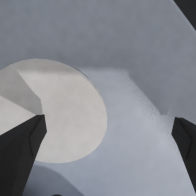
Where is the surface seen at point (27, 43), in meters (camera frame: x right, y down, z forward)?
(-0.045, -0.035, 0.112)

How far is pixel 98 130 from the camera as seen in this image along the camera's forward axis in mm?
135

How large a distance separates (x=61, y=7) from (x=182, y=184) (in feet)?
0.60

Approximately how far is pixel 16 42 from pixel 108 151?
10.9 centimetres

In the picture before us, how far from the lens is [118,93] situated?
124mm

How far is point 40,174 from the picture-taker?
0.17 metres

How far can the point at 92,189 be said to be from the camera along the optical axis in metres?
0.18

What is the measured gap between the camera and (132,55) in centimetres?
11.1

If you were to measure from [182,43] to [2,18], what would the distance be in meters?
0.11

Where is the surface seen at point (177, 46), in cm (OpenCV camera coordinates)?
(5.0, -3.2, 10.6)

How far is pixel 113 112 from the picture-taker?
0.13 metres

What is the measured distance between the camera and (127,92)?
123 mm

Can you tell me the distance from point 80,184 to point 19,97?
0.11 meters

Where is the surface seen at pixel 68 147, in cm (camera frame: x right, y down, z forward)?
(-2.5, 4.2, 14.6)

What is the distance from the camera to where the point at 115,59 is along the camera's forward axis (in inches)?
4.45

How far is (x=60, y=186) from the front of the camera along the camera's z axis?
0.580ft
